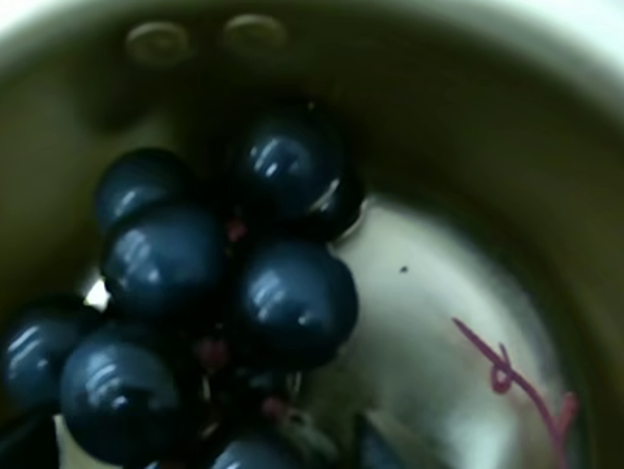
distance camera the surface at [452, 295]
13.7 cm
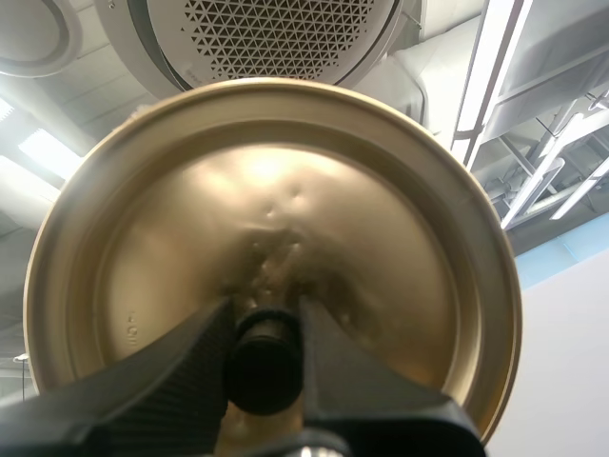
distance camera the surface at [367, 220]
13.9 cm
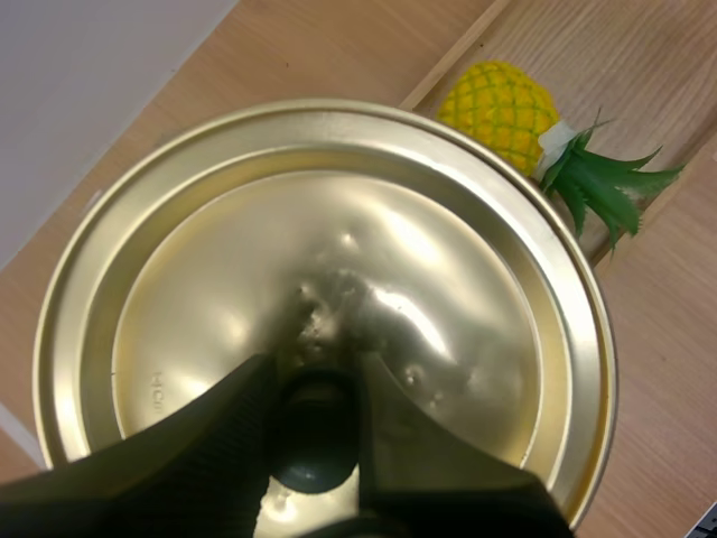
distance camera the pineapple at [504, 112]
22.5 cm
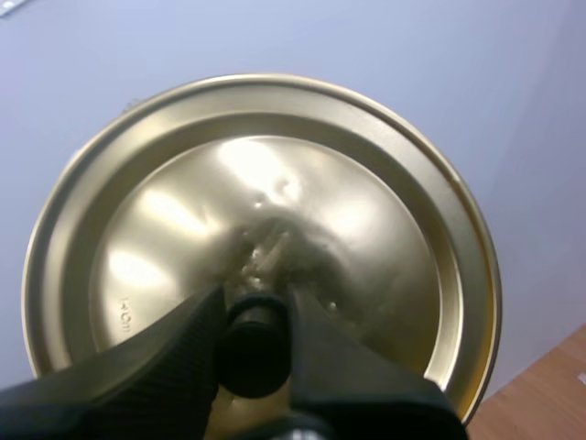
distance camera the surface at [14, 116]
33.6 cm
